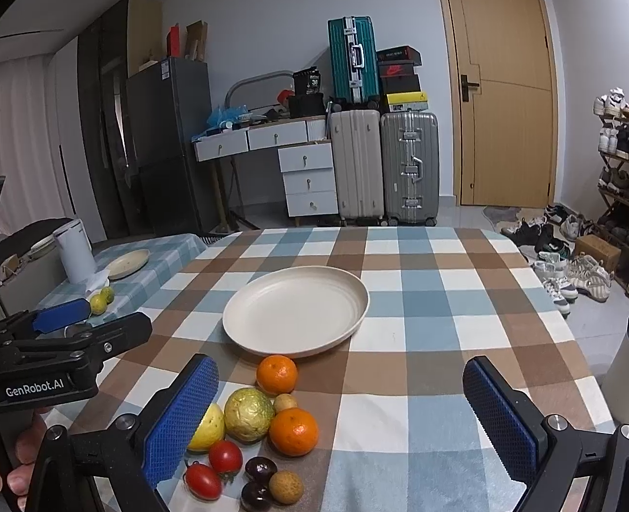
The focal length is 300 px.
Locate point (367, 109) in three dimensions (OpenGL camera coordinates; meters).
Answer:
(0.298, 0.882, -1.614)

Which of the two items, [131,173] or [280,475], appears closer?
[280,475]

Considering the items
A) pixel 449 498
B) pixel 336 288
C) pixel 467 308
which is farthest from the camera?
pixel 336 288

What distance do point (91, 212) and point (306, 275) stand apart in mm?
3119

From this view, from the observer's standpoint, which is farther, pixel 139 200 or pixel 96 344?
pixel 139 200

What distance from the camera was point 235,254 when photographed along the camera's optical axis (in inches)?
24.97

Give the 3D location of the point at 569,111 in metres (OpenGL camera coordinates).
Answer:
(1.960, 1.213, -1.478)

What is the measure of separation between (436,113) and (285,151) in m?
1.153

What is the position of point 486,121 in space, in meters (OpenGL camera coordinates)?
(1.280, 1.054, -1.825)

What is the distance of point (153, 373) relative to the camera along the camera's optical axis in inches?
12.71

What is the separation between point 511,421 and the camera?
6.3 cm

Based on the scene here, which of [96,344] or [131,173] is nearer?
[96,344]

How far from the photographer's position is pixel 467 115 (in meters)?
1.848

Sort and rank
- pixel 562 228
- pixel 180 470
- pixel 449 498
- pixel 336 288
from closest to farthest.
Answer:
pixel 449 498 → pixel 180 470 → pixel 336 288 → pixel 562 228

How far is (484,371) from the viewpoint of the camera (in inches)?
3.51

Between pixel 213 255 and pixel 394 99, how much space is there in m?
1.548

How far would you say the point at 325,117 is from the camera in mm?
1723

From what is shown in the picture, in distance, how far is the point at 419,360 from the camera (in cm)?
29.3

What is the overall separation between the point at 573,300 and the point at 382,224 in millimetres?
1230

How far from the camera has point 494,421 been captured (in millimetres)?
74

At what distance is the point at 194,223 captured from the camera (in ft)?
7.035

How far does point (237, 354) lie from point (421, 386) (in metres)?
0.218

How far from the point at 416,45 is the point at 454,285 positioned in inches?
83.93
